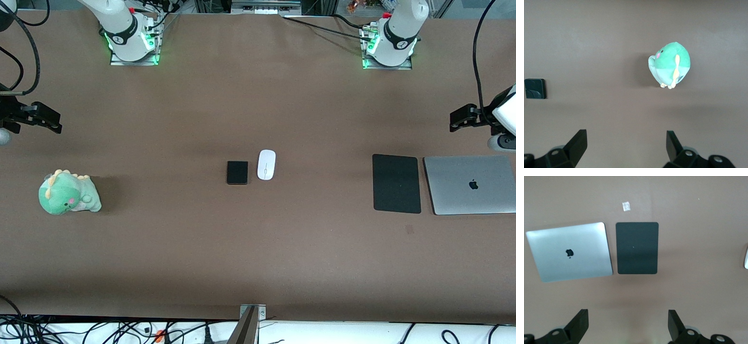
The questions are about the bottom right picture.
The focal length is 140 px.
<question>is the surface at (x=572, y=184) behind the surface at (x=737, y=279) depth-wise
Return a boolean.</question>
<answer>false</answer>
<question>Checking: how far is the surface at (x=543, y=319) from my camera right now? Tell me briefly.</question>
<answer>The surface at (x=543, y=319) sits about 623 mm away.</answer>
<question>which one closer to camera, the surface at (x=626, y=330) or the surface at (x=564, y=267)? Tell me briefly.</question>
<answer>the surface at (x=564, y=267)</answer>
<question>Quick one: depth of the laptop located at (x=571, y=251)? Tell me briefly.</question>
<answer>It's roughly 534 mm from the lens.</answer>
